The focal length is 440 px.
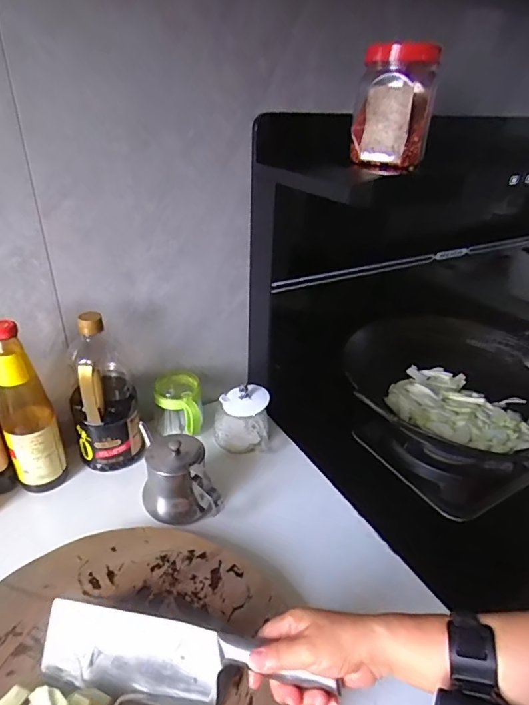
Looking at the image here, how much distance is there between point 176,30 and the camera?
1.884ft

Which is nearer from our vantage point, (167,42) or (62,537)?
(167,42)

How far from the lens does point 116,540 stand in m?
0.570

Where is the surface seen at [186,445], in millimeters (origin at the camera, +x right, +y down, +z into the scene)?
(-113, 134, 640)

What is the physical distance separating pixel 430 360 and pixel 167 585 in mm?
622

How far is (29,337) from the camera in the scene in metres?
0.671

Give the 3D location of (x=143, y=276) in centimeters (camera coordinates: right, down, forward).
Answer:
(-19.3, -12.2, 70.7)

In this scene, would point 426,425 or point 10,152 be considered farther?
point 426,425

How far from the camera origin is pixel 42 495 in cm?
70.3

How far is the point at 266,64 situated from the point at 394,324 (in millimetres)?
522

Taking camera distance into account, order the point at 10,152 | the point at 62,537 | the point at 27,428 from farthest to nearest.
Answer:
the point at 62,537 > the point at 27,428 > the point at 10,152

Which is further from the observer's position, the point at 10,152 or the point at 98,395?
the point at 98,395

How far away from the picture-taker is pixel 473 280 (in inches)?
54.33

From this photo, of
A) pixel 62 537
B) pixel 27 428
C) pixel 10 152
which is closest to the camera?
pixel 10 152

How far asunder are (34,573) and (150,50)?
26.10 inches

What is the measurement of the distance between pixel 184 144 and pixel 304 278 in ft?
0.958

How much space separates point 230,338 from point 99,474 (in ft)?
1.078

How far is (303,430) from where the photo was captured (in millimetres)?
1079

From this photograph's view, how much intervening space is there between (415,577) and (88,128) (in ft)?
2.424

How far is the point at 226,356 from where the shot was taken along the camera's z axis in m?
0.865

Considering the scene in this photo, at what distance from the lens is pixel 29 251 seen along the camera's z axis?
2.019 feet

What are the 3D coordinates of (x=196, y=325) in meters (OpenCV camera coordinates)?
(-0.122, -0.049, 0.799)

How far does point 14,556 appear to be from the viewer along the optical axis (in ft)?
2.248
